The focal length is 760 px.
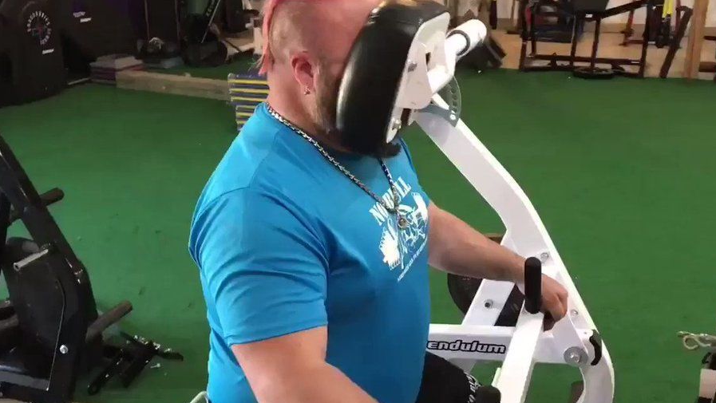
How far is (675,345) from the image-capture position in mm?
2568

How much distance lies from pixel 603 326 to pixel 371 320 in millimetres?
1729

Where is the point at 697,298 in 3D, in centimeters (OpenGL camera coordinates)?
(128, -37, -284)

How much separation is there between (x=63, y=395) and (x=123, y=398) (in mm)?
218

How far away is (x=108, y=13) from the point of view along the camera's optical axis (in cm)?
674

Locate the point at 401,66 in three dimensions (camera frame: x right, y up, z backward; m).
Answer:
(0.06, 0.18, -1.04)

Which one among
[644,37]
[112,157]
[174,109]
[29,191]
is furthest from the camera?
[644,37]

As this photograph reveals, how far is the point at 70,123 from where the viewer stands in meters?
5.19

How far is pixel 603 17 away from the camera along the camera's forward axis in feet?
21.6

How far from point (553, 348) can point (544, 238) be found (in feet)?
0.87

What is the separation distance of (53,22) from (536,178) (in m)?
3.88

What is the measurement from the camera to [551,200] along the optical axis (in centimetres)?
378

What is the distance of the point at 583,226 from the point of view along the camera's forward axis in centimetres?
348

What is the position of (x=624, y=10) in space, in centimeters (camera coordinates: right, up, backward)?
(225, 161, -638)

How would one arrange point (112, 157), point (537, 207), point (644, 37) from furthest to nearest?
point (644, 37) > point (112, 157) > point (537, 207)

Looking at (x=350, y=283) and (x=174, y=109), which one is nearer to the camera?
(x=350, y=283)

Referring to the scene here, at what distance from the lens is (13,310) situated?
2445mm

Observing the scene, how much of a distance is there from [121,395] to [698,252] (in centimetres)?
237

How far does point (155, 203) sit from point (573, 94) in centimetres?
359

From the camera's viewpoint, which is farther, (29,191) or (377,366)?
(29,191)

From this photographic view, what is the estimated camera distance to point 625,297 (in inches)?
113

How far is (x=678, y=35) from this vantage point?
6.70 metres

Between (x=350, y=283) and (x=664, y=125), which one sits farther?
(x=664, y=125)
